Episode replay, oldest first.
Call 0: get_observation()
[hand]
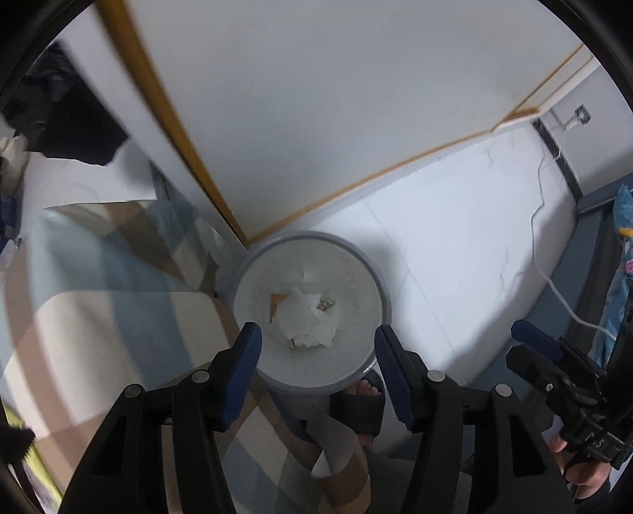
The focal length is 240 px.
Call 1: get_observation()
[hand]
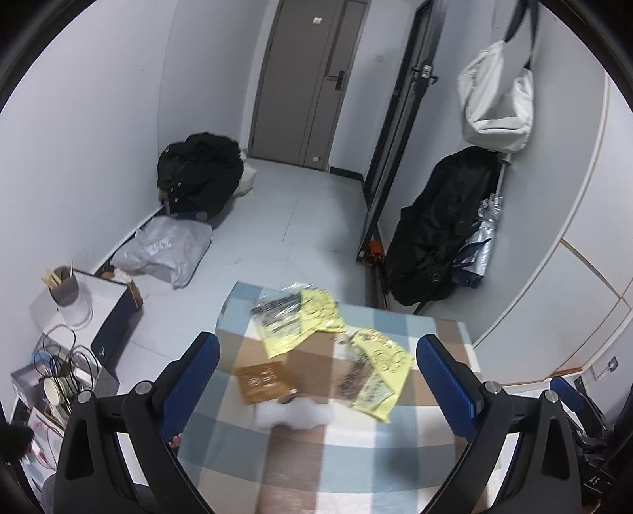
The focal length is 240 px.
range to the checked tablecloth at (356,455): 219 millimetres
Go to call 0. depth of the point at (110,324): 105 millimetres
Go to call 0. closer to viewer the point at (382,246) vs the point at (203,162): the point at (203,162)
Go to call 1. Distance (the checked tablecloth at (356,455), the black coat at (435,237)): 470 millimetres
